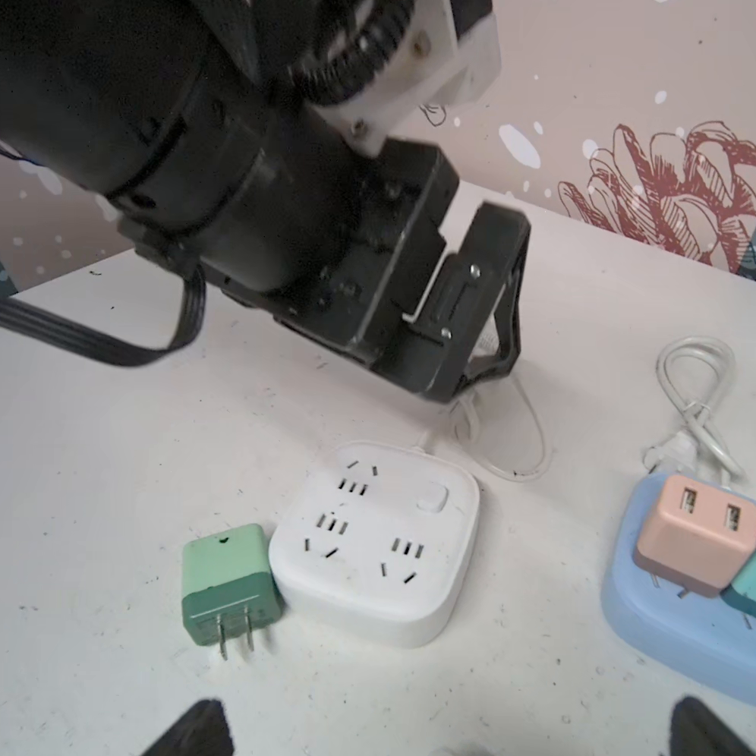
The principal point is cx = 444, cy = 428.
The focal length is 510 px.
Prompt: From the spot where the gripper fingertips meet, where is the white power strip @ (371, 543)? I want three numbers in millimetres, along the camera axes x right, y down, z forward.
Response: [-38, 4, 166]

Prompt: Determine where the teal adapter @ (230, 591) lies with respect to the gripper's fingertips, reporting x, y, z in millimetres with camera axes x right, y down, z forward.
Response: [-104, 22, 151]

